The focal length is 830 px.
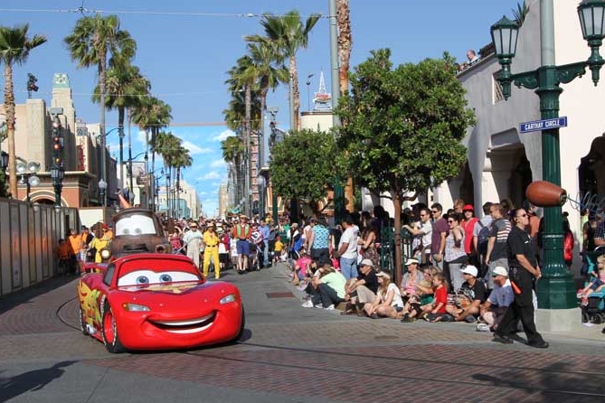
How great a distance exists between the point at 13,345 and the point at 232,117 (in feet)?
161

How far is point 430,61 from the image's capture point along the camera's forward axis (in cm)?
1742

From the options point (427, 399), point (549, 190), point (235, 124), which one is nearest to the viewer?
point (549, 190)

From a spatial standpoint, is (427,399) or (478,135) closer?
(427,399)

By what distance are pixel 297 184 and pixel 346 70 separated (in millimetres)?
19317

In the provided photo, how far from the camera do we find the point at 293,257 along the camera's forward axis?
95.3 ft

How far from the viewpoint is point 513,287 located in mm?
10309

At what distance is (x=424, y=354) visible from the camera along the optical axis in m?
10.2

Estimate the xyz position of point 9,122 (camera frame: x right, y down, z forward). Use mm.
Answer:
(-13174, -3566, 37925)

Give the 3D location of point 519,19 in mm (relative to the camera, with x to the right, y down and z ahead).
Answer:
(5616, -4717, 21139)

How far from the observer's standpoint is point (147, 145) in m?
77.7

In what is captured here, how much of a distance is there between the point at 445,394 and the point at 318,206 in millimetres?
35110

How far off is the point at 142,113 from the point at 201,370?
186 feet

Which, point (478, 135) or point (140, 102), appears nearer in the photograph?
point (478, 135)

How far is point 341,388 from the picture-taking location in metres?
8.22

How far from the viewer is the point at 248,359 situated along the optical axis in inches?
404

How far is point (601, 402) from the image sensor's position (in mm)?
7168

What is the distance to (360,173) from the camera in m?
17.9

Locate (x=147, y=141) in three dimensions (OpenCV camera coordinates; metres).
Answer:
(-13.93, -5.43, 75.44)

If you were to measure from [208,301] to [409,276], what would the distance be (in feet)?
15.3

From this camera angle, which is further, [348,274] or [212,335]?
[348,274]

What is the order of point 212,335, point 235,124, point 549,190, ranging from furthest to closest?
point 235,124
point 212,335
point 549,190

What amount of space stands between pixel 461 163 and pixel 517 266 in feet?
25.5
